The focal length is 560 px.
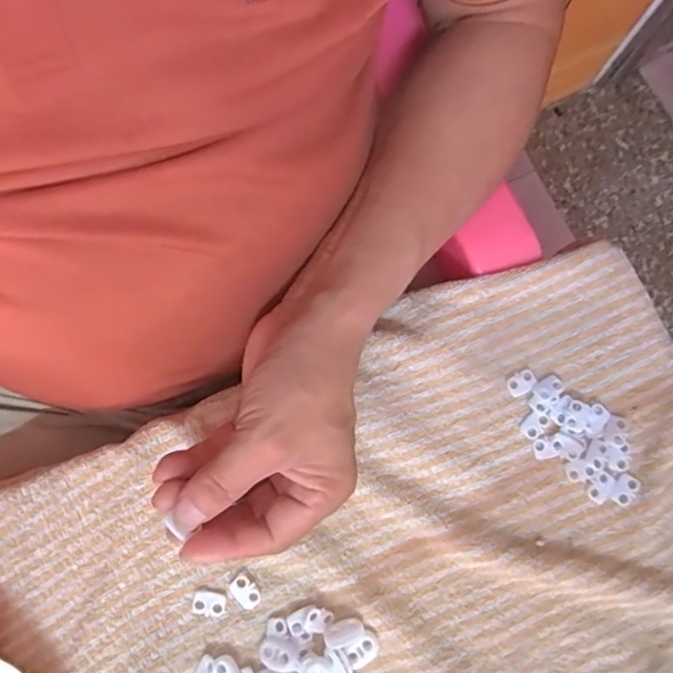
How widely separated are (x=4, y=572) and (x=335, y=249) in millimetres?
259

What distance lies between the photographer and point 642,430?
340 mm

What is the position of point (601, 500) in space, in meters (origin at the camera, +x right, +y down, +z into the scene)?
(0.156, 0.097, 0.333)

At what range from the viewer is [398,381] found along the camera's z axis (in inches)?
13.50

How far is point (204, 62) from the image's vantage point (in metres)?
0.221

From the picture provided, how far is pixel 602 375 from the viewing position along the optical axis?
0.348 metres

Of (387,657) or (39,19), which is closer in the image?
(39,19)

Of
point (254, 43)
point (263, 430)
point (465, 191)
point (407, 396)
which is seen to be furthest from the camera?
point (407, 396)

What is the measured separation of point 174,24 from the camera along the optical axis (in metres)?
0.209

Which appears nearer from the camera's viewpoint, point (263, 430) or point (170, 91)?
point (170, 91)

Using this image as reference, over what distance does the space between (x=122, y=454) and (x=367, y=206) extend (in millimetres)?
202

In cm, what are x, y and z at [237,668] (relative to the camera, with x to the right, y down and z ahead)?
(-5.4, 18.3, 31.0)

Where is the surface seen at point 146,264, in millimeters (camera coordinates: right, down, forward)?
(-90, -34, 268)

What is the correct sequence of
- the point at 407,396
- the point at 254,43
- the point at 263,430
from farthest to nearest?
the point at 407,396
the point at 263,430
the point at 254,43

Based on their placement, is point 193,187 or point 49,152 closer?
point 49,152

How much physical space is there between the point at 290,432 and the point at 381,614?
136 millimetres

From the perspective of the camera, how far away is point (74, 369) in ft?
0.972

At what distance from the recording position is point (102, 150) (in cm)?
23.1

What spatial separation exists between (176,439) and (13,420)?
0.438 ft

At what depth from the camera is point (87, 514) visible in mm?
328

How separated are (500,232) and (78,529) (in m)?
0.321

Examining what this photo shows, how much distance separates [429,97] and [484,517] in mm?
241

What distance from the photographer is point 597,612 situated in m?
0.322
